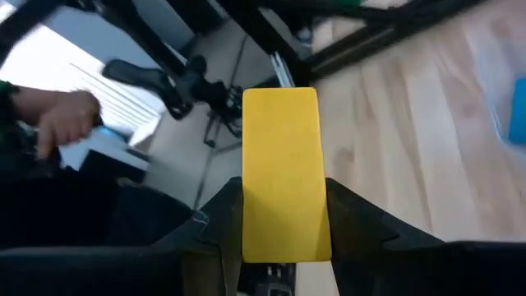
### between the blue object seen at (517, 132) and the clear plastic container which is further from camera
The clear plastic container.

